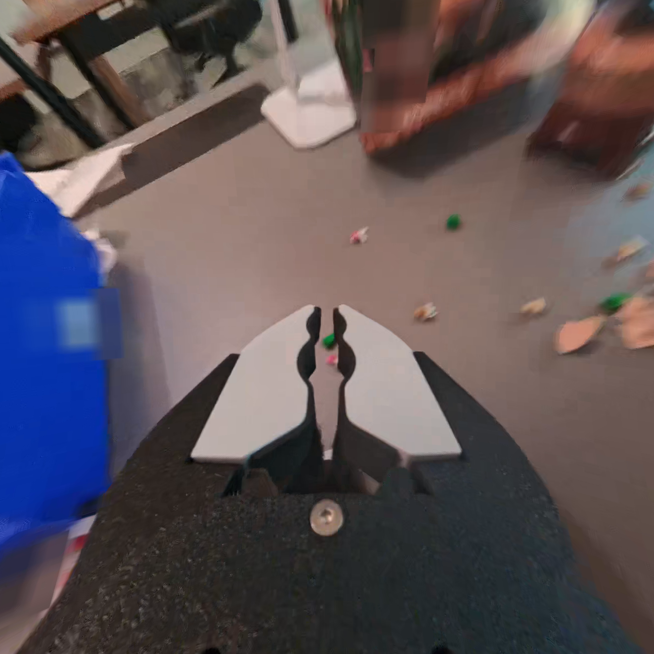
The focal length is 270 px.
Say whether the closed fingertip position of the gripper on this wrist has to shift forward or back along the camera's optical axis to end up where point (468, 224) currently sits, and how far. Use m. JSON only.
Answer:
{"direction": "forward", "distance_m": 0.078}

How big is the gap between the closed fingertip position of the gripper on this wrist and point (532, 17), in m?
0.30

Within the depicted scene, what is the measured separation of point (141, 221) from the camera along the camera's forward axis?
0.33m

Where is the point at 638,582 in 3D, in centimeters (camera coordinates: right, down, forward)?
(13.3, 10.9, 11.7)

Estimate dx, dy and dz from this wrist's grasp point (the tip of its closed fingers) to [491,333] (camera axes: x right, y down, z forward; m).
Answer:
(0.107, 0.013, 0.035)

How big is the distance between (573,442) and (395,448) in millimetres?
142

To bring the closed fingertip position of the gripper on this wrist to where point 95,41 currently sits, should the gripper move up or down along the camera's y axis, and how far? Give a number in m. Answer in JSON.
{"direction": "up", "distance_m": 1.128}

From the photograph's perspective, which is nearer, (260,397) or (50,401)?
(260,397)

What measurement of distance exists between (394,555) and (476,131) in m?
0.35

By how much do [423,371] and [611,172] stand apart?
258 mm

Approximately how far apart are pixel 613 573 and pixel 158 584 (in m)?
0.18

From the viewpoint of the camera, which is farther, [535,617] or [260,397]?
[260,397]

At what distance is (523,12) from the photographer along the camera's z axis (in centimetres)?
21.5

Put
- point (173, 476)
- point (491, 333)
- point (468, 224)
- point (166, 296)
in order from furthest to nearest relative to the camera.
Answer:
point (166, 296) > point (468, 224) > point (491, 333) > point (173, 476)

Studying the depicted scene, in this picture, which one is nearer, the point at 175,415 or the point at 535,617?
the point at 535,617

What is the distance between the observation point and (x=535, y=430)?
5.91 inches

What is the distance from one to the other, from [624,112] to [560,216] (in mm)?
68

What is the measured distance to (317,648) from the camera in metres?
0.04

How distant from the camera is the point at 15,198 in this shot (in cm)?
21.5

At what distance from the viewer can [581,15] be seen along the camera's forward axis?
0.741 feet

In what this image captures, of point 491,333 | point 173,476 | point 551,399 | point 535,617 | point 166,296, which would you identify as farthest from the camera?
point 166,296

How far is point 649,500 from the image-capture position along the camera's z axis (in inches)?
5.05

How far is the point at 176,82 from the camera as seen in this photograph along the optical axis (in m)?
2.49

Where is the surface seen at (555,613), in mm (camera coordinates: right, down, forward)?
(32, 41, 39)

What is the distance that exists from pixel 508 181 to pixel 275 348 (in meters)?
0.26

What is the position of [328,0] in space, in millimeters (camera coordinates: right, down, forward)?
(1, -256, 215)

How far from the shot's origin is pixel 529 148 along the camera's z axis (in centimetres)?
23.6
